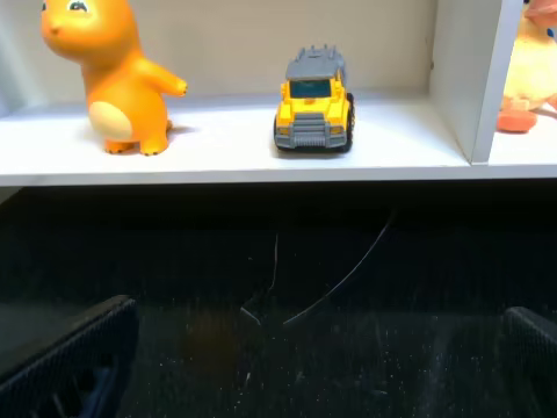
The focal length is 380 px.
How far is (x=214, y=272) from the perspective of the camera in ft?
1.13

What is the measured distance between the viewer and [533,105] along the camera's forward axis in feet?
1.07

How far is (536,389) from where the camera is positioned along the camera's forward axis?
79 mm

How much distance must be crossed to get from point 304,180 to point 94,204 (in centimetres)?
29.4

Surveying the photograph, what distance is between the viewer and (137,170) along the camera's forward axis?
0.33 meters

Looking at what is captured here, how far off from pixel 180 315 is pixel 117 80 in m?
0.20

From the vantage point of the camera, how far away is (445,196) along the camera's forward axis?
1.324 ft

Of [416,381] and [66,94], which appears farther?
[66,94]

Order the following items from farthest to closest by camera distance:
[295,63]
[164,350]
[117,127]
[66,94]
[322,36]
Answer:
1. [66,94]
2. [322,36]
3. [117,127]
4. [295,63]
5. [164,350]

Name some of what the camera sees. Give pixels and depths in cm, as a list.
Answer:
- orange toy (110,76): 30.8 cm
- yellow truck (313,99): 29.2 cm

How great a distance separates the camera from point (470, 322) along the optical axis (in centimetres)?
26.7

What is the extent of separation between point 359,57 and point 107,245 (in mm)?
343

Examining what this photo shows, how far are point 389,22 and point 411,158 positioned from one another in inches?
7.66

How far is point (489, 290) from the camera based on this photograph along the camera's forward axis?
0.949 ft

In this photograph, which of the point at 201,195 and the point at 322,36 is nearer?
the point at 322,36

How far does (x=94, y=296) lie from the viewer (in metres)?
0.33

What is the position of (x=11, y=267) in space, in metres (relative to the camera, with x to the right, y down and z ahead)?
(-0.264, 0.058, 0.383)

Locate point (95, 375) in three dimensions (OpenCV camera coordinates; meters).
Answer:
(-0.040, 0.037, 0.084)
